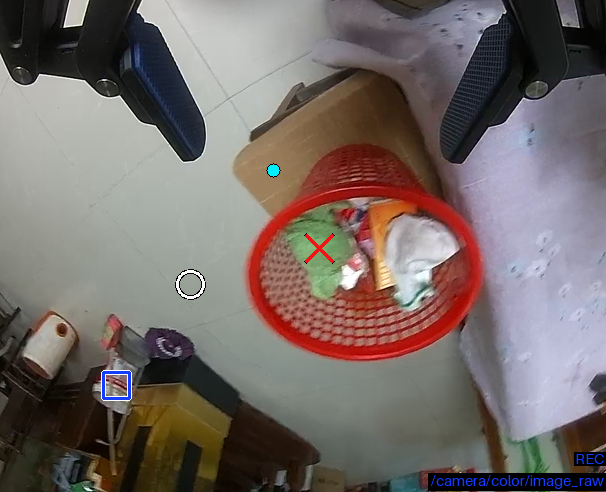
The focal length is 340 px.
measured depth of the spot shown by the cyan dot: 0.416 m
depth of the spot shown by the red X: 0.336 m
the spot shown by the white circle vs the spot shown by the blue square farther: the spot shown by the blue square
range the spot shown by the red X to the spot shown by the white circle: 1.241 m
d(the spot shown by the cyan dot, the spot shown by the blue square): 1.919 m
